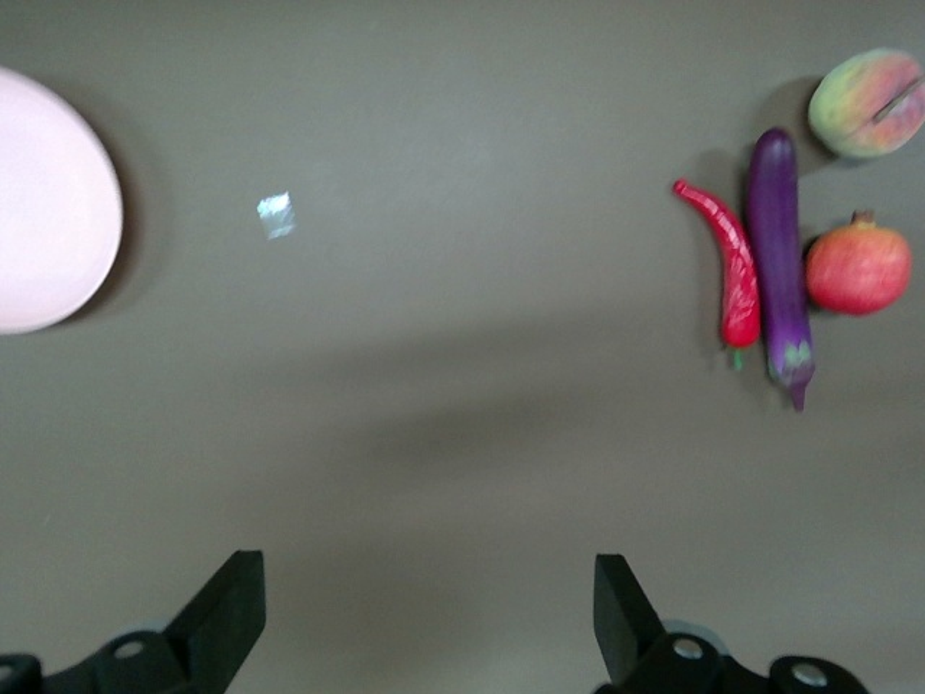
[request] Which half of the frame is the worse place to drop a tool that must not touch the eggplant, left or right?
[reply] right
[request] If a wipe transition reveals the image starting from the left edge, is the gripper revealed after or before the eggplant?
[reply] before
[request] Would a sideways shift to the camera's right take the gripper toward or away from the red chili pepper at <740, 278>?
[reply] toward
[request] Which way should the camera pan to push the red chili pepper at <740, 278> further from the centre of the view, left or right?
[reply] left
